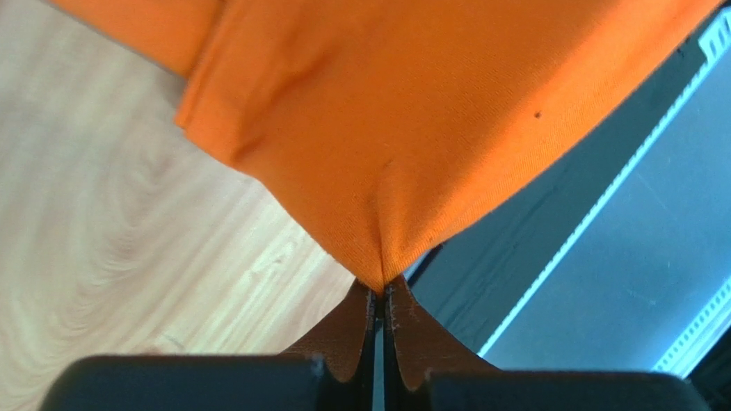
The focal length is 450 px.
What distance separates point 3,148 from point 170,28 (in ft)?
0.311

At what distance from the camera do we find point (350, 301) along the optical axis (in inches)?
4.21

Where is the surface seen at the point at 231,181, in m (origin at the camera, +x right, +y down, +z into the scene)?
(-0.077, -0.014, 0.263)

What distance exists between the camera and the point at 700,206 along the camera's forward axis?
478 mm

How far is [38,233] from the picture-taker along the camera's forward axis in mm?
234

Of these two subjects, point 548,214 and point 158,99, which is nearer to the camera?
point 158,99

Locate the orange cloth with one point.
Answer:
[422,96]

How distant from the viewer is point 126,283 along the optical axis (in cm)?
26.3

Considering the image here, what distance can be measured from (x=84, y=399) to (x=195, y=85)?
0.214 m

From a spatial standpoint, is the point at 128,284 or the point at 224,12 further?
the point at 128,284

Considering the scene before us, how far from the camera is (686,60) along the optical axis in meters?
0.370

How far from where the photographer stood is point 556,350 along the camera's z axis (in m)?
0.476

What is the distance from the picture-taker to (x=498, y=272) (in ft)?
1.261

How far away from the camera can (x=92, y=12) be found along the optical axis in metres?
0.200

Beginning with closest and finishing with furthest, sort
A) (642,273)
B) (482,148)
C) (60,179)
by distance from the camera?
(482,148) → (60,179) → (642,273)

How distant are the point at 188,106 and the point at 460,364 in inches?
8.87

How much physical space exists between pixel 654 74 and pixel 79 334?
45.2 centimetres

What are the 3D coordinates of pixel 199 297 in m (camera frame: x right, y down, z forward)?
(-0.104, 0.058, 0.285)
